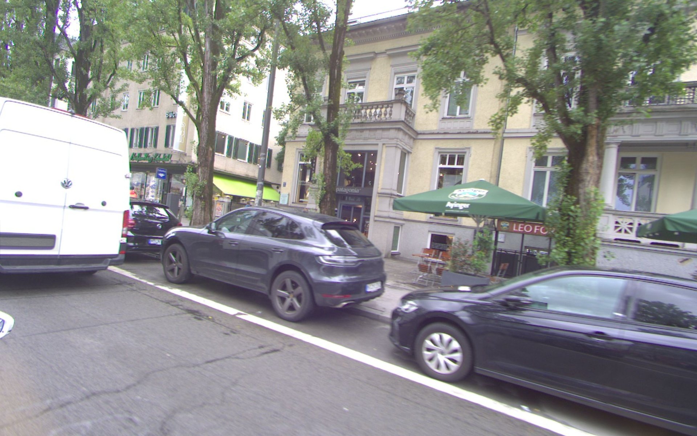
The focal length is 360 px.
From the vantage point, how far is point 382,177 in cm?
1559

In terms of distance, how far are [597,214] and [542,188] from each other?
24.1ft

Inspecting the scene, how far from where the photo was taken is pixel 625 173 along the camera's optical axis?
1269 centimetres

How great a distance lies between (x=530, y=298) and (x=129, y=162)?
6112 mm

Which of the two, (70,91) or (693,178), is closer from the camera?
(693,178)

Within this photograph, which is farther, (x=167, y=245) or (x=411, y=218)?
(x=411, y=218)

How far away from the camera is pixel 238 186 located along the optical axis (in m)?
26.9

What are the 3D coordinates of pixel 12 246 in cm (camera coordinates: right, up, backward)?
(-440, -24, -467)

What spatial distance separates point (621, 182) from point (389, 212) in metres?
8.43

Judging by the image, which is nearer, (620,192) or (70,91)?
(620,192)

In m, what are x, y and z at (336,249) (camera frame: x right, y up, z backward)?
(-0.19, -0.30, -5.16)

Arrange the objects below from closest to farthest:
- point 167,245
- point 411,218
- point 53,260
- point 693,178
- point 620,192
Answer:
point 53,260 → point 167,245 → point 693,178 → point 620,192 → point 411,218

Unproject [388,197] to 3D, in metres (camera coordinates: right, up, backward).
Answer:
(1.66, 1.24, -15.29)

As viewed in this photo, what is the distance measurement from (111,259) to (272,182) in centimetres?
2544

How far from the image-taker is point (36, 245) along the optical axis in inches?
192

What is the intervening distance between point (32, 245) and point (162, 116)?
26.2 metres

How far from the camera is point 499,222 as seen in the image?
13.0 meters

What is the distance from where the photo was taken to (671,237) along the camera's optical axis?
918 cm

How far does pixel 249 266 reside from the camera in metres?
5.82

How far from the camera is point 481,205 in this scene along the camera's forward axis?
821 centimetres

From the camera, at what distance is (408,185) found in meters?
16.7

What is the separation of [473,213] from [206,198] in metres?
10.7

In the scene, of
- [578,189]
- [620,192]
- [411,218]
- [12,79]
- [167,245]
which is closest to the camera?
[167,245]
